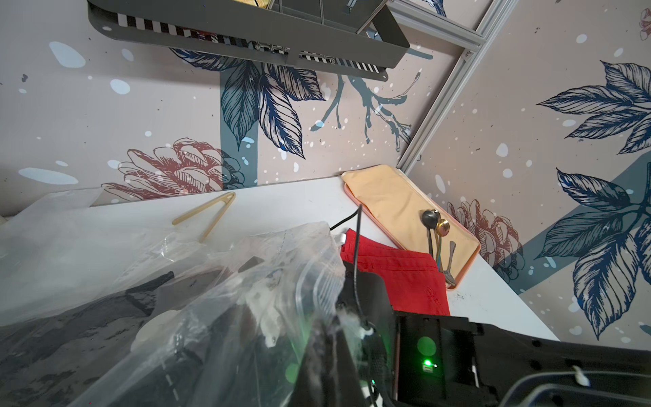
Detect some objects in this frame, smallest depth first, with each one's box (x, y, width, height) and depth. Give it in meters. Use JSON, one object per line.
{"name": "gray metal basket", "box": [88, 0, 322, 81], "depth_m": 0.245}
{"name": "red cloth", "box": [341, 229, 109, 87], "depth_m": 0.494}
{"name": "orange tray", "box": [343, 170, 137, 121], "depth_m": 0.582}
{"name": "spoon", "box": [436, 218, 14, 53], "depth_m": 0.668}
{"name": "spoon", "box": [421, 209, 19, 49], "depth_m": 0.673}
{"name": "yellow cloth", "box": [341, 164, 138, 114], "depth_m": 0.712}

